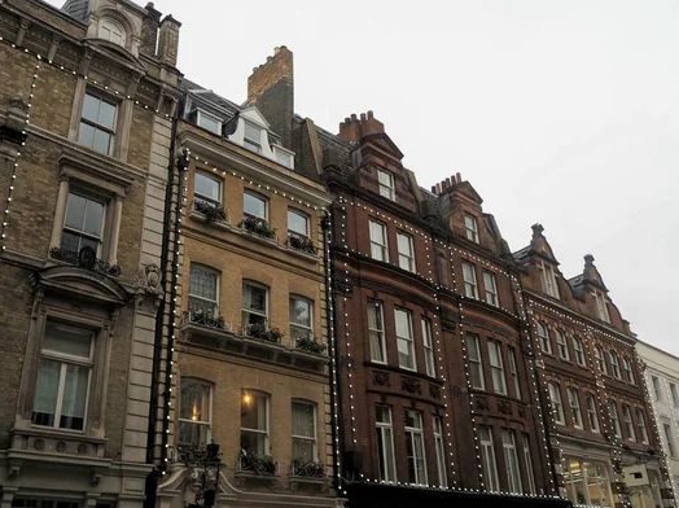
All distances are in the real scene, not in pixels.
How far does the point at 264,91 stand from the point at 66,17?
11.8 metres

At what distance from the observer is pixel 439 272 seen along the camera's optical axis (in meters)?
29.6

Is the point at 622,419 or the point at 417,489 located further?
the point at 622,419

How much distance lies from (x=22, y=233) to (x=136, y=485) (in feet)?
21.6

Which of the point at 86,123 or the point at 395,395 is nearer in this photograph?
the point at 86,123

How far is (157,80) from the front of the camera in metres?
20.5

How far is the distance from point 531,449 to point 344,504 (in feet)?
41.5

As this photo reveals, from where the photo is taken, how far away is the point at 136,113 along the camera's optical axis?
65.8 ft

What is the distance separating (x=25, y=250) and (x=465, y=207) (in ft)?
73.1

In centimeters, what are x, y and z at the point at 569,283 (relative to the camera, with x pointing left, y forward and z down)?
(-1411, 4174, 179)

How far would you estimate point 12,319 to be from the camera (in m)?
15.3

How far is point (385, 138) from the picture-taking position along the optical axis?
2993 cm

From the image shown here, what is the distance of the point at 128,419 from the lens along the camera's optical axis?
16532mm

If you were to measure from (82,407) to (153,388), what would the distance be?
6.27 feet

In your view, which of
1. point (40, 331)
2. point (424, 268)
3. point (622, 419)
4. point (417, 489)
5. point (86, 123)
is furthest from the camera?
point (622, 419)

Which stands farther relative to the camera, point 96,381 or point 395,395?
point 395,395

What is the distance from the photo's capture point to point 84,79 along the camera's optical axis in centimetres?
1900

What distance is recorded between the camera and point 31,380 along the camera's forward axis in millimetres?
15128

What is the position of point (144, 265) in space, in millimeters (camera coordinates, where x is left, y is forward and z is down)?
(5295, 18333, 299)

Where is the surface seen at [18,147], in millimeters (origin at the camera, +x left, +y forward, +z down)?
(8034, 16860, -2678)

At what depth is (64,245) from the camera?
1711 centimetres

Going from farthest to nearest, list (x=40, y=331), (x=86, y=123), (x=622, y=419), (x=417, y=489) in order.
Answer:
(x=622, y=419), (x=417, y=489), (x=86, y=123), (x=40, y=331)

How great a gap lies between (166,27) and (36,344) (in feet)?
37.9
